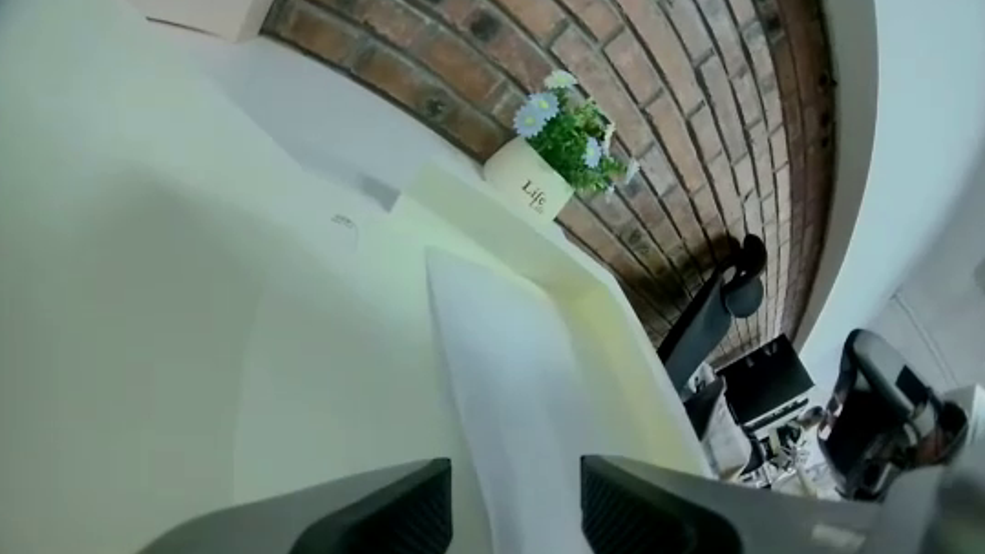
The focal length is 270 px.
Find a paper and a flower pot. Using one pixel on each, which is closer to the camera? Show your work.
Paper: at (519, 392), depth ~ 16.5 cm
Flower pot: at (516, 170), depth ~ 32.3 cm
Depths: 16.5 < 32.3
Closer to the camera: paper
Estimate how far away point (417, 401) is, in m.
0.12
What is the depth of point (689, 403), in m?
1.07
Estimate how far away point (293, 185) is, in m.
0.13
